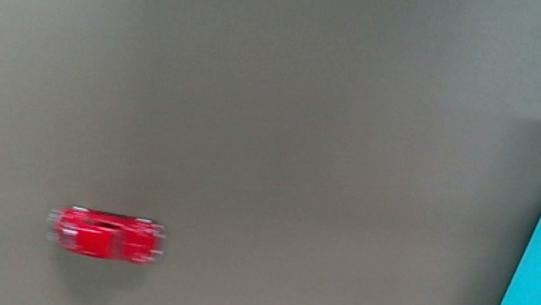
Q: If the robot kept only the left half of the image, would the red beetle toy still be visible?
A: yes
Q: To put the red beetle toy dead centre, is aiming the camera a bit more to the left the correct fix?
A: yes
